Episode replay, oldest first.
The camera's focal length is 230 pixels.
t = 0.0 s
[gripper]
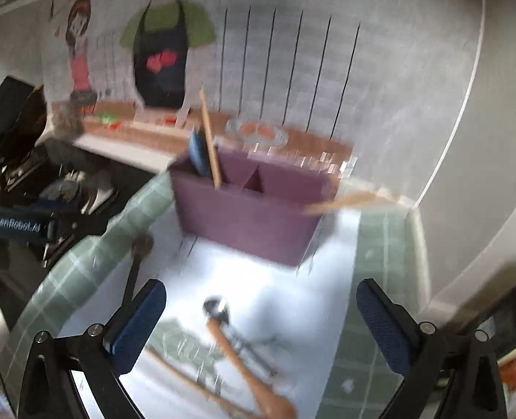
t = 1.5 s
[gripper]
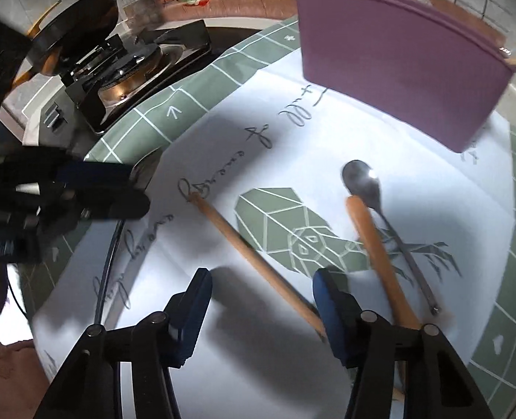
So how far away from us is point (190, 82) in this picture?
About 204 mm.
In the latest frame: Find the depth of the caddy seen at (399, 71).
About 127 mm.
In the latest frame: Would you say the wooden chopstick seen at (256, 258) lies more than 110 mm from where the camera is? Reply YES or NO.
YES.
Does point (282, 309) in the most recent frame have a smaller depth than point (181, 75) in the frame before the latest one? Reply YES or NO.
YES.
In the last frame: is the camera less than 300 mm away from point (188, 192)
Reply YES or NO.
YES.
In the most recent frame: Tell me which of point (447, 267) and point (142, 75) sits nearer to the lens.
Point (447, 267).
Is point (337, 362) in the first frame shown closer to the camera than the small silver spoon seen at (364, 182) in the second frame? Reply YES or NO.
NO.
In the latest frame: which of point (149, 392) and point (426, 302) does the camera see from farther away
Point (426, 302).
